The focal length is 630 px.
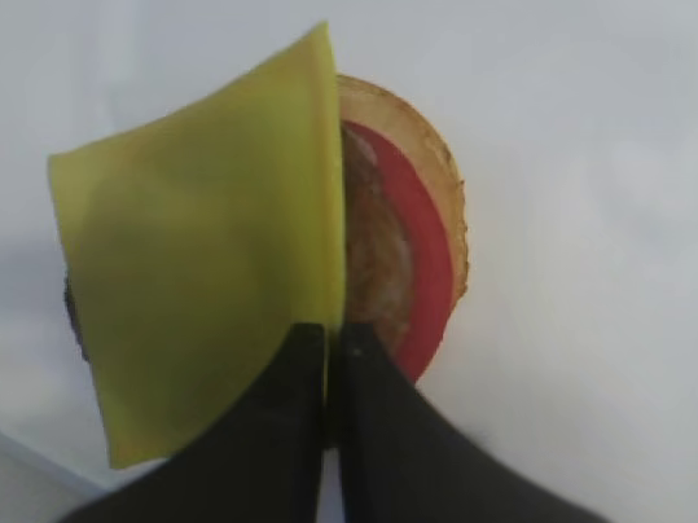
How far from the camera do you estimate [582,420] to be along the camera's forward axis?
178 mm

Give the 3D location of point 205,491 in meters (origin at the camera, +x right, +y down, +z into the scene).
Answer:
(-0.014, 0.023, 0.063)

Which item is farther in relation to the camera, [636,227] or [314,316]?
[636,227]

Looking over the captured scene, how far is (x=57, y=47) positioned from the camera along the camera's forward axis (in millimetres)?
200

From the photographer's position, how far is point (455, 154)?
18.1 cm

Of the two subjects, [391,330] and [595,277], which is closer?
[391,330]

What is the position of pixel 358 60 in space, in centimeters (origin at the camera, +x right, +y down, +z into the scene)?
(0.3, -5.9, 18.4)

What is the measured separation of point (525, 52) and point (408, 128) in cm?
4.3

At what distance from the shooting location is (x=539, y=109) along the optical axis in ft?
0.578

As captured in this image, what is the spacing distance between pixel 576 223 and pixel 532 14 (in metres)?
0.059

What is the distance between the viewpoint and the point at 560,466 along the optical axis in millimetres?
180

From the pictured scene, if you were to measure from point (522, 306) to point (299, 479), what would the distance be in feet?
0.410

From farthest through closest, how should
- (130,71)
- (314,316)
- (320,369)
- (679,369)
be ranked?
(130,71), (679,369), (314,316), (320,369)

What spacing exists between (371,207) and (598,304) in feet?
0.243

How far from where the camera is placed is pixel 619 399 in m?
0.176

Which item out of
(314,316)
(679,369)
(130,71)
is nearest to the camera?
(314,316)

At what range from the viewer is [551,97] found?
0.576ft

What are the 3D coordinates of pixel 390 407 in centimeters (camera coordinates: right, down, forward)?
(0.6, 2.0, 8.6)

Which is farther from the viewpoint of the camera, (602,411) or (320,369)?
(602,411)

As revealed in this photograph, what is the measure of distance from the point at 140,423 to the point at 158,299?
0.032 metres

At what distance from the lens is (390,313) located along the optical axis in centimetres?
14.4

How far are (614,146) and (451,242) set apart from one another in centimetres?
5.6

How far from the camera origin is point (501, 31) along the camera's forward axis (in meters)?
0.177
